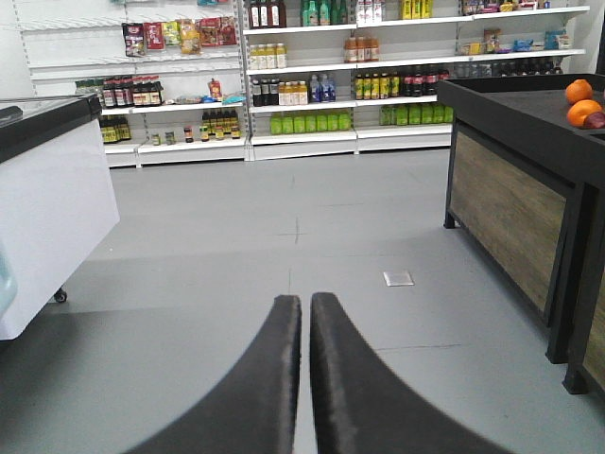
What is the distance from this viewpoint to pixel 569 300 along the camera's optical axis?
1358 millimetres

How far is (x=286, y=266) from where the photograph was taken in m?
2.178

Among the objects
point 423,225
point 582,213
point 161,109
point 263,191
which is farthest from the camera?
point 161,109

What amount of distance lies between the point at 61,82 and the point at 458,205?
3.547 meters

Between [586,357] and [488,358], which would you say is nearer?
[586,357]

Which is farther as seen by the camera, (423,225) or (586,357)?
(423,225)

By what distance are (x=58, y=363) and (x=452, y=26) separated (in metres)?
3.770

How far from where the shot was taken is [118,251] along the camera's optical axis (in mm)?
2449

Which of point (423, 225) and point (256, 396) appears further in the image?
point (423, 225)

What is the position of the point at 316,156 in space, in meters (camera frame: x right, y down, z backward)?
(0.128, -0.474, -3.961)

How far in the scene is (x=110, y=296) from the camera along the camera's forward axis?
6.630 ft

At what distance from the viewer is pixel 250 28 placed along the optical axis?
3.718 meters

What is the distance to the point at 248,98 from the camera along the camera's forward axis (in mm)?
4095

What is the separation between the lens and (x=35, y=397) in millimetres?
1469

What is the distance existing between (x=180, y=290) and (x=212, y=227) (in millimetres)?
686

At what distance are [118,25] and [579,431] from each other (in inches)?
161.99

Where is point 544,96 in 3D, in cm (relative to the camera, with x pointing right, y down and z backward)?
(101.8, -48.5, -197.8)

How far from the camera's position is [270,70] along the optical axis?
3774mm

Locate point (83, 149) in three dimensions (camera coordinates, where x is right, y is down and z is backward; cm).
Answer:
(-75.6, -21.8, -164.2)

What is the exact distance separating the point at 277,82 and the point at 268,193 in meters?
1.229

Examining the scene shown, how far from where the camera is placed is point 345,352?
88 mm

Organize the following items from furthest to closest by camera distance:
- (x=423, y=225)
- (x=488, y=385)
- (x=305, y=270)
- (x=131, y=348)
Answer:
(x=423, y=225)
(x=305, y=270)
(x=131, y=348)
(x=488, y=385)

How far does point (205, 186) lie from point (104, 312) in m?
1.585
